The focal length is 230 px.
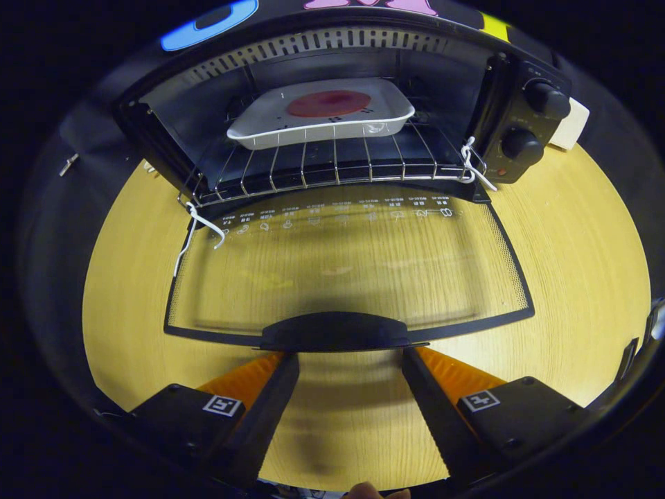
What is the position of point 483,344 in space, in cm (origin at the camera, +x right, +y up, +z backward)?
(11.7, -8.5, -13.4)

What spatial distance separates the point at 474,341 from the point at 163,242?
351 millimetres

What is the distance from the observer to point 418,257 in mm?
170

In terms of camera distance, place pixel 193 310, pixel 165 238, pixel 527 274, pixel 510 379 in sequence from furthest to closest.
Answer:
pixel 165 238 → pixel 193 310 → pixel 527 274 → pixel 510 379

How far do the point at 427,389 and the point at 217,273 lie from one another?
200 millimetres

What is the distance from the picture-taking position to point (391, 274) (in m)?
0.17

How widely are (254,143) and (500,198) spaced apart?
9.47 inches

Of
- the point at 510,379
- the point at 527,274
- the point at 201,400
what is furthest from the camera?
the point at 527,274

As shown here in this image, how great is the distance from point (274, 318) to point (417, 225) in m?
0.15

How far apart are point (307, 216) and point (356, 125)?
0.10 m

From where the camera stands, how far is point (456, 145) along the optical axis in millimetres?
151

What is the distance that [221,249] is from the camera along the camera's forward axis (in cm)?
20.6

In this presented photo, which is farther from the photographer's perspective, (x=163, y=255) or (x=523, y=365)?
(x=163, y=255)

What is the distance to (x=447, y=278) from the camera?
15.9 centimetres

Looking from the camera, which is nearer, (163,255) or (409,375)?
(409,375)

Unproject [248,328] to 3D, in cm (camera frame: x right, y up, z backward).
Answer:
(-7.2, -7.5, -17.2)

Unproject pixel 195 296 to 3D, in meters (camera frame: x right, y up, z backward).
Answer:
(-0.137, -0.052, -0.192)

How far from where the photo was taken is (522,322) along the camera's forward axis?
132 mm

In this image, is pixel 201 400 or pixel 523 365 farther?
pixel 523 365

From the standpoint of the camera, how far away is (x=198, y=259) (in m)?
0.21

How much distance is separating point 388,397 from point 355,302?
0.296 feet

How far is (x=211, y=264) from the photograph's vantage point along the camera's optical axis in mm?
202

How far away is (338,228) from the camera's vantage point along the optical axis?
0.629ft
